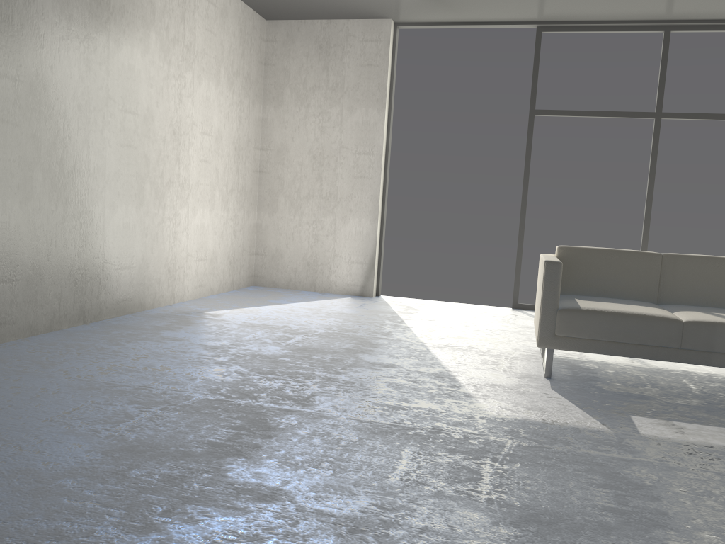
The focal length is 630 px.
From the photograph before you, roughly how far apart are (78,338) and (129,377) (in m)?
0.84

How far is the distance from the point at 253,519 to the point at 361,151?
4526 millimetres

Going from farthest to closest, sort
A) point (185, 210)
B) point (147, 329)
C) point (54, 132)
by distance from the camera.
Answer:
1. point (185, 210)
2. point (147, 329)
3. point (54, 132)

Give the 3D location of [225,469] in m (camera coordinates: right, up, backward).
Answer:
(-0.40, -0.57, -1.82)

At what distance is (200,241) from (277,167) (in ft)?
4.20

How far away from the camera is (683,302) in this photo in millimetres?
3521

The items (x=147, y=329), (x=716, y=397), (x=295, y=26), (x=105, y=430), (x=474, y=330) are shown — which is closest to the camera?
(x=105, y=430)

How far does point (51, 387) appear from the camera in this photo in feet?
8.15

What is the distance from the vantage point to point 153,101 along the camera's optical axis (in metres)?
4.23

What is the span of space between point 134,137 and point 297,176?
2032 millimetres

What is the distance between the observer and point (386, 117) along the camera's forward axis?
572 centimetres

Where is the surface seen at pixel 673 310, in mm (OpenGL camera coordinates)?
(1616, -200, -3261)

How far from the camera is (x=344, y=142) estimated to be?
5.76 meters

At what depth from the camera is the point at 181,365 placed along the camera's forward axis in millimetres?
2945

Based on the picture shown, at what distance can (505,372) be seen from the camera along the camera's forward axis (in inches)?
127

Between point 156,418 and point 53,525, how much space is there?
0.76 meters

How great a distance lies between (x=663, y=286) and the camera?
354cm

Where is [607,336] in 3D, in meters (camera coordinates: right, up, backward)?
(1.19, -0.32, -3.05)

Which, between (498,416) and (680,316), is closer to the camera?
(498,416)

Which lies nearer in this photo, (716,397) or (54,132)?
(716,397)

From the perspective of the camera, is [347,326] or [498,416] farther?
[347,326]

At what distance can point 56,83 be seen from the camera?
11.0 feet

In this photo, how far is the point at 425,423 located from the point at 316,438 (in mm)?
454
